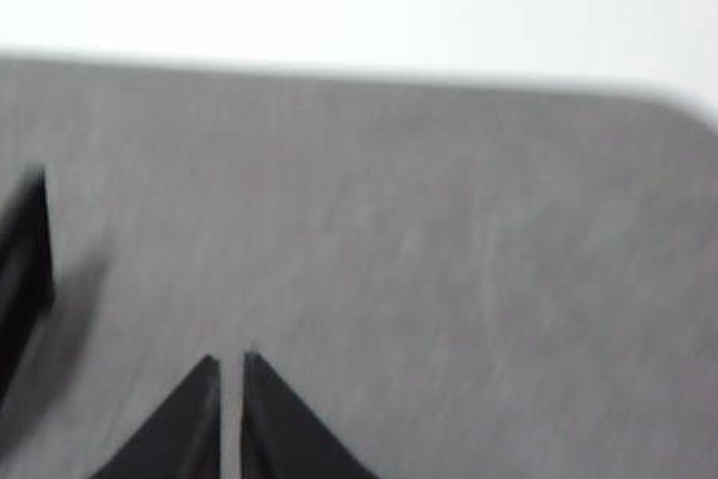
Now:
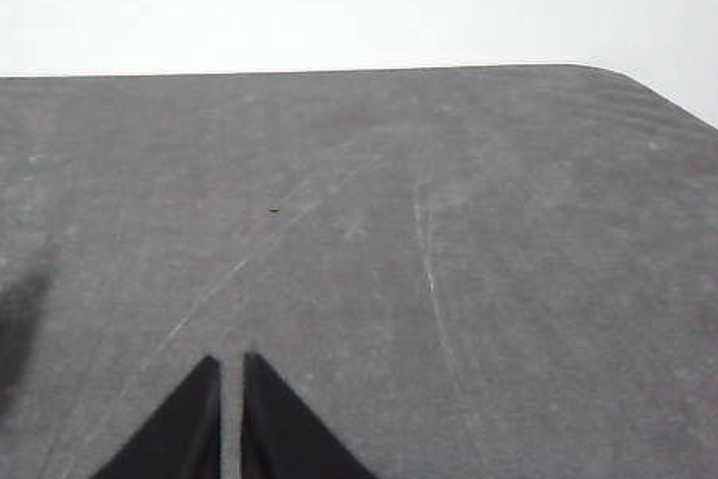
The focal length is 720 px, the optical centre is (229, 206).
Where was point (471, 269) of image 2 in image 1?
[530, 293]
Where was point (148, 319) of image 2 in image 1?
[204, 312]
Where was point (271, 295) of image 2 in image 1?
[327, 299]
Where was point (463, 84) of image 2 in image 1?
[527, 99]
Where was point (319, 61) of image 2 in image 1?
[381, 64]
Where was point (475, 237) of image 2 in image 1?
[534, 260]
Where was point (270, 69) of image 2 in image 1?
[330, 68]
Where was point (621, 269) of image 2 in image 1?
[683, 307]
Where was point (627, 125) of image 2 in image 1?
[694, 158]
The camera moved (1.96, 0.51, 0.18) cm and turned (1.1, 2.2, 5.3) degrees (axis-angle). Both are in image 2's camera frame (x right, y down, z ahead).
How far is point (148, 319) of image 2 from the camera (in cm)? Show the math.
Match in image 1: (204, 312)
Lens distortion: small
Without the rotation = (204, 312) rotated by (-1.1, -2.2, -5.3) degrees = (187, 330)
Parallax in x = 187 - 148 = 39 px
Pixels from centre = 187 - 229 = -42 px
Depth = (focal length * move right - pixels from centre * move ahead) / parallax = (720 * 1.96 - (-42) * 0.18) / 39 = (1411.2 - (-7.56)) / 39 = 1418.76 / 39 = 36.4 cm
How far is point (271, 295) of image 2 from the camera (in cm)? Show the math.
Match in image 1: (327, 299)
Lens distortion: small
Without the rotation = (327, 299) rotated by (-1.1, -2.2, -5.3) degrees = (308, 304)
Parallax in x = 308 - 271 = 37 px
Pixels from centre = 308 - 229 = 79 px
Depth = (focal length * move right - pixels from centre * move ahead) / parallax = (720 * 1.96 - 79 * 0.18) / 37 = (1411.2 - 14.22) / 37 = 1396.98 / 37 = 37.8 cm
